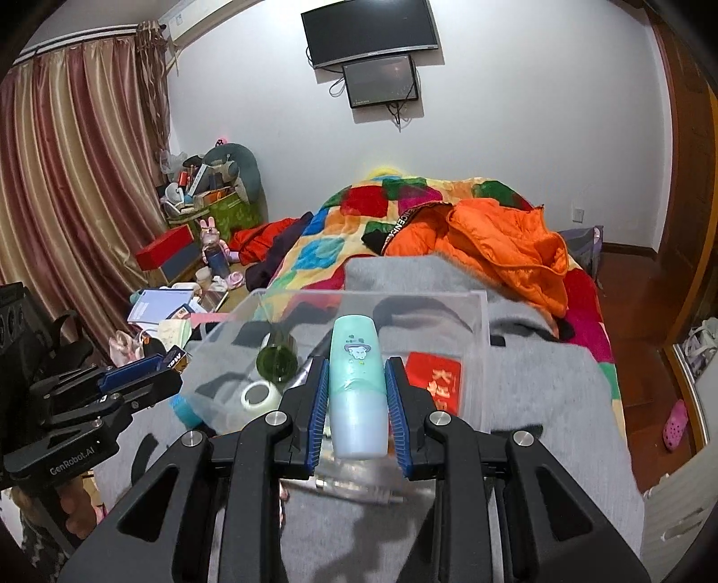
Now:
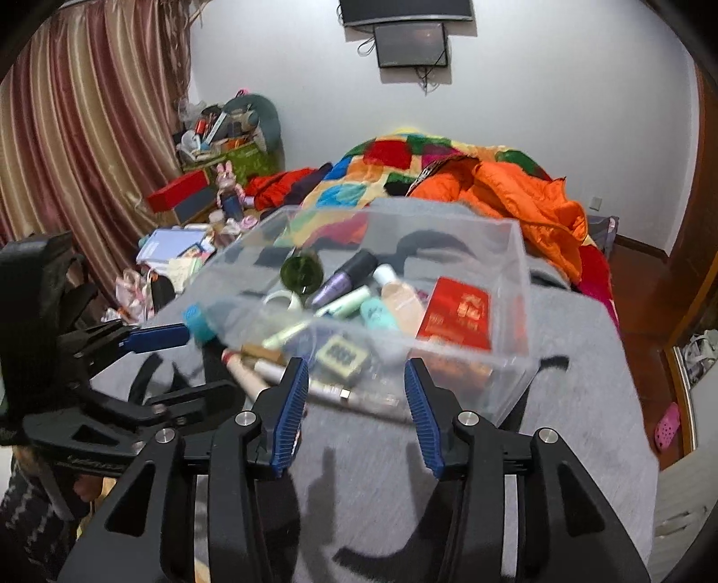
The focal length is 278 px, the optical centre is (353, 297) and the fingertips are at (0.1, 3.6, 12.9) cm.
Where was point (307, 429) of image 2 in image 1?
[290, 511]
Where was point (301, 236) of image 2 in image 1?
[280, 303]
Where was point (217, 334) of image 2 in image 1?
[204, 420]
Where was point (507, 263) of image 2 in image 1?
[478, 332]
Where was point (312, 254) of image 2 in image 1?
[286, 340]
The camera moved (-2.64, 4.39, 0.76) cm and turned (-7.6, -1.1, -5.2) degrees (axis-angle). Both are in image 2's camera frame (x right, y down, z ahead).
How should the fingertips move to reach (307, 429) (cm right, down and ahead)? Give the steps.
Same point in image 1: (290, 511)
Lens distortion: too large to triangulate
Depth by eye ≈ 17.1 cm
Right of the camera ≈ -3.1 cm
Down from the camera ≈ 8.9 cm
From the fingertips = (right, down, depth) - fingertips = (-3.1, 8.9, 17.1) - (0.1, 3.6, 12.9) = (-3.2, 5.3, 4.2) cm
If I closed now, would that point be between the fingertips? no
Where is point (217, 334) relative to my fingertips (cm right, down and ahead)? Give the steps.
Same point in image 1: (204, 420)
Lens distortion: too large to triangulate
Depth by eye ≈ 24.0 cm
Right of the camera ≈ -12.9 cm
Down from the camera ≈ 3.5 cm
From the fingertips = (right, down, depth) - fingertips = (-12.9, 3.5, 24.0) - (0.1, 3.6, 12.9) = (-13.0, -0.1, 11.1) cm
If I closed now, would that point be between the fingertips? no
